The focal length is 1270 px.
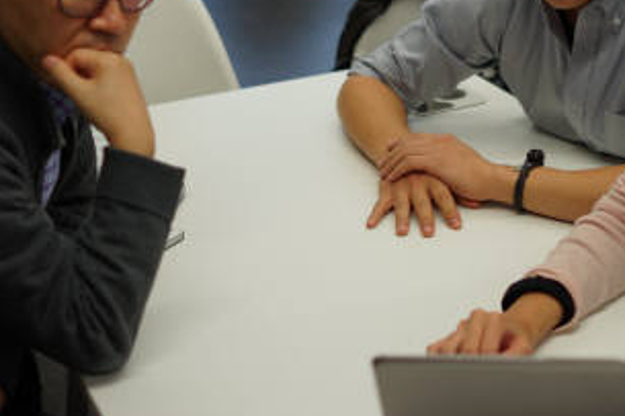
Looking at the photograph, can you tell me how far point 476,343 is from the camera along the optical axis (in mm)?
1316

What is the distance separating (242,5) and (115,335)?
4070 mm

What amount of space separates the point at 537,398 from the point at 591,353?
36cm

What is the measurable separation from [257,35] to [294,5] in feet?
1.47

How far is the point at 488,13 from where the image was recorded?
2014mm

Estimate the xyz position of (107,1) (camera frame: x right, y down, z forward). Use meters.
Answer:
(-0.23, -0.23, 1.42)

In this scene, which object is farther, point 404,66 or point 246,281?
point 404,66

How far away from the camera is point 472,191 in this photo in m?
1.76

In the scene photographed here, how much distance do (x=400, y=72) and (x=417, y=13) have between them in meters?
0.50

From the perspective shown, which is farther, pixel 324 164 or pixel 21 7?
pixel 324 164

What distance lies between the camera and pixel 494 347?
1.31 m

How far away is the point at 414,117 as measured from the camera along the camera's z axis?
2.15 m

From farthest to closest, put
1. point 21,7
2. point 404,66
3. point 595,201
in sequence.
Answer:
point 404,66 > point 595,201 > point 21,7

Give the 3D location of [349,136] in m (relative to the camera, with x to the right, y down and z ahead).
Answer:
(0.06, -0.12, 2.06)

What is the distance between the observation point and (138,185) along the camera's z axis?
4.76 ft

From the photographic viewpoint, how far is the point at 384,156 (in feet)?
6.18

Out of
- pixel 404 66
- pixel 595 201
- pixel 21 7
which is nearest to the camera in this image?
pixel 21 7

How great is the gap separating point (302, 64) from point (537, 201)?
9.61 ft

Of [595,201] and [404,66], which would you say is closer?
[595,201]

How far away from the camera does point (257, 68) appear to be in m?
4.55

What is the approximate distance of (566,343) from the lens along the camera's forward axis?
140cm

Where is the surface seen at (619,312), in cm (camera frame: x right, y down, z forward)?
(36, 12, 146)

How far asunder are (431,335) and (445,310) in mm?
62
